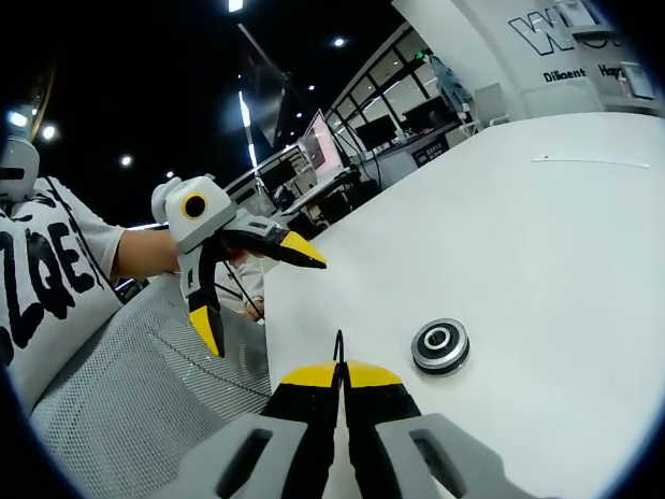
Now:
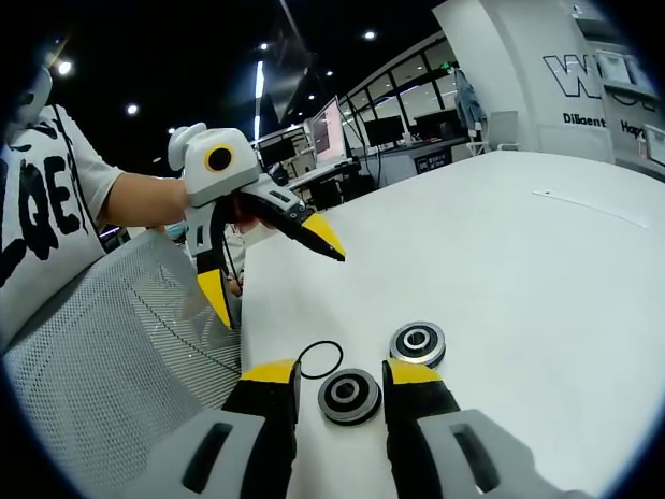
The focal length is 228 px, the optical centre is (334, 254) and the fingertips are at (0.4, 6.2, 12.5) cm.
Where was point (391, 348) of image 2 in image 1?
[413, 352]
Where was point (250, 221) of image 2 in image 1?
[241, 254]
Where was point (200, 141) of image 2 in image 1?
[175, 194]
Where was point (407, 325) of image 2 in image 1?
[426, 325]
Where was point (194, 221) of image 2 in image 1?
[186, 265]
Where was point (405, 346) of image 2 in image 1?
[427, 348]
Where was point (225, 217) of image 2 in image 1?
[214, 257]
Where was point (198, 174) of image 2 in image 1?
[180, 224]
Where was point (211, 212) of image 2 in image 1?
[199, 255]
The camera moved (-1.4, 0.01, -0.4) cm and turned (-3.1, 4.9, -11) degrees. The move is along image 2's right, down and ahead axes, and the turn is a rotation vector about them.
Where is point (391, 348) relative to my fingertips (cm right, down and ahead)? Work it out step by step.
Match in image 1: (413, 352)
Lens distortion: too large to triangulate
Depth by eye ≈ 15.8 cm
Right of the camera ≈ 4.3 cm
Down from the camera ≈ 7.2 cm
From the fingertips = (right, down, depth) − fingertips = (4.3, 7.2, 15.8) − (0.4, 6.2, 12.5) = (3.9, 1.0, 3.3) cm
Would closing now pinch that exact spot? no
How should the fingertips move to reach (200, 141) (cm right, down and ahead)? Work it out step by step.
Match in image 1: (175, 194)
Lens distortion: too large to triangulate
Depth by eye ≈ 16.1 cm
Right of the camera ≈ -12.1 cm
Down from the camera ≈ -10.2 cm
From the fingertips = (right, down, depth) − fingertips = (-12.1, -10.2, 16.1) − (0.4, 6.2, 12.5) = (-12.5, -16.4, 3.6) cm
Would closing now pinch that exact spot? no
